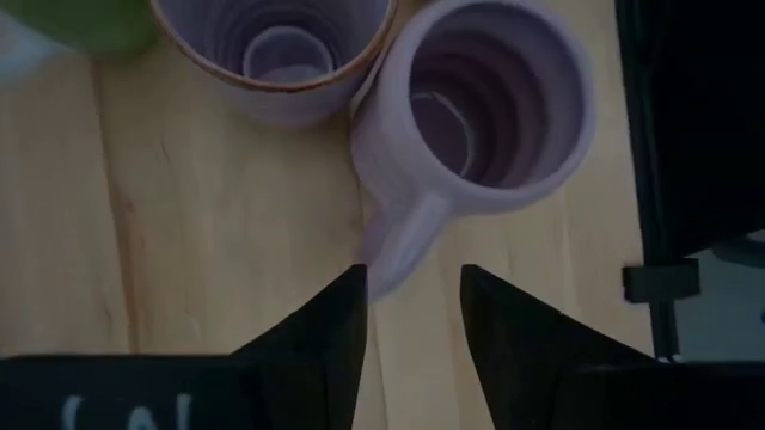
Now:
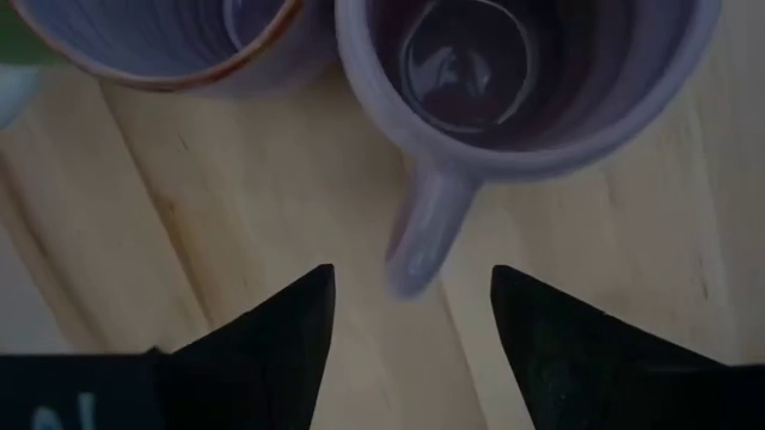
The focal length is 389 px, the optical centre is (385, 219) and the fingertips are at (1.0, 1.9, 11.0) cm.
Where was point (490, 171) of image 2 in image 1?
[471, 202]
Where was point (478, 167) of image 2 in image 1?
[464, 198]
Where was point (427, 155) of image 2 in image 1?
[430, 179]
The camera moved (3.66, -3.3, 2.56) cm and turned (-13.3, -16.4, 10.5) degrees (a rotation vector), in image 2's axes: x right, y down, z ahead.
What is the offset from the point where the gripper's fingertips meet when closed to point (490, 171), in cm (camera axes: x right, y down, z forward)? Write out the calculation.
In image 1: (471, 202)
Lens distortion: small
With the camera's turn undone = (471, 202) rotated by (13.3, 16.4, -10.5) degrees = (592, 71)
Shift in x = 592 - 490 = 102 px
Pixels from centre = 592 - 385 = 207 px
Depth = (focal length × move right - pixels from centre × move ahead) / shift = (389 × 3.66 - 207 × 2.56) / 102 = (1423.74 - 529.92) / 102 = 893.82 / 102 = 8.8 cm
Right of the camera = (x - centre x) × depth / focal length = (490 - 385) × 8.8 / 389 = 2.4 cm
Down from the camera = (y - centre y) × depth / focal length = (171 - 219) × 8.8 / 389 = -1.1 cm
Offset = (right, down, depth) - fingertips = (2.4, -1.1, 8.8) - (1.0, 1.9, 11.0) = (1.4, -3.0, -2.2) cm
Between the fingers? no
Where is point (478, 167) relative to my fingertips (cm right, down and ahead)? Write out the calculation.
In image 1: (464, 198)
Lens distortion: small
With the camera's turn undone = (464, 198) rotated by (13.3, 16.4, -10.5) degrees = (582, 69)
Shift in x = 582 - 478 = 104 px
Pixels from centre = 582 - 385 = 197 px
Depth = (focal length × move right - pixels from centre × move ahead) / shift = (389 × 3.66 - 197 × 2.56) / 104 = (1423.74 - 504.32) / 104 = 919.42 / 104 = 8.8 cm
Right of the camera = (x - centre x) × depth / focal length = (478 - 385) × 8.8 / 389 = 2.1 cm
Down from the camera = (y - centre y) × depth / focal length = (167 - 219) × 8.8 / 389 = -1.2 cm
Offset = (right, down, depth) - fingertips = (2.1, -1.2, 8.8) - (1.0, 1.9, 11.0) = (1.1, -3.1, -2.2) cm
Between the fingers? no
